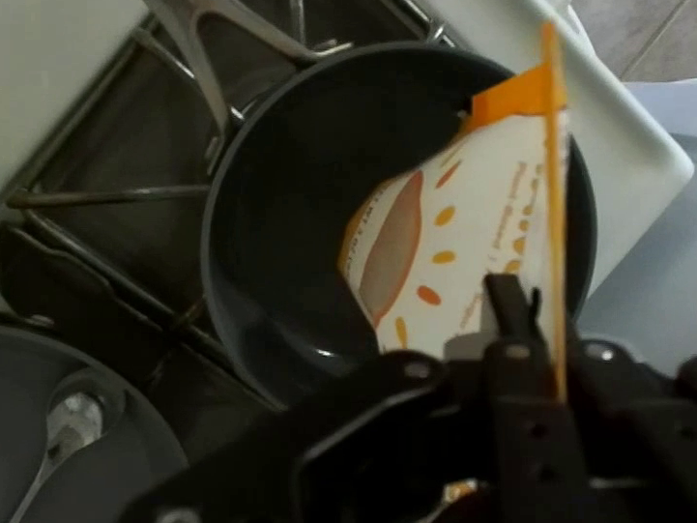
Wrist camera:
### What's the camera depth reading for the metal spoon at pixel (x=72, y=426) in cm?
approx. 34.8 cm

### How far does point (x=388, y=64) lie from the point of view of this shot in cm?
approx. 28.1 cm

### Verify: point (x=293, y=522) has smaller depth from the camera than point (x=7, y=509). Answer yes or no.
yes

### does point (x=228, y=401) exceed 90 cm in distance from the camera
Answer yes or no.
no

